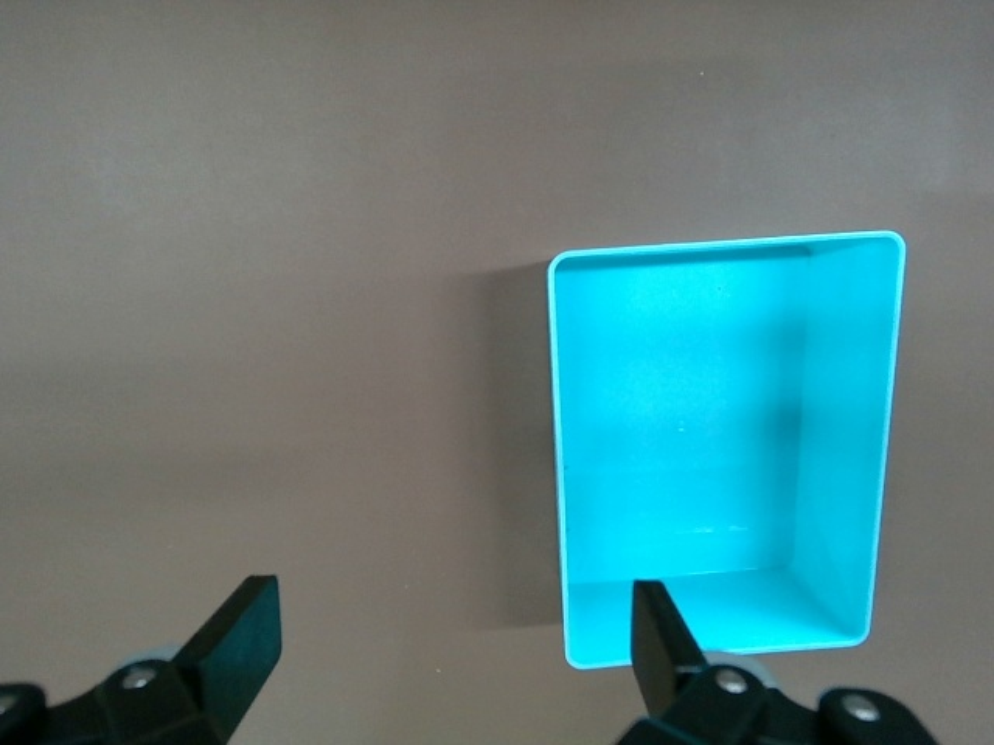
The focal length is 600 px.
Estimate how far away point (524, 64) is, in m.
0.459
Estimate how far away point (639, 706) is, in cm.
58.8
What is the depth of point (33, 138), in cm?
45.8
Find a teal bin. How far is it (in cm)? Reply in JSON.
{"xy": [722, 371], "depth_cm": 51.8}
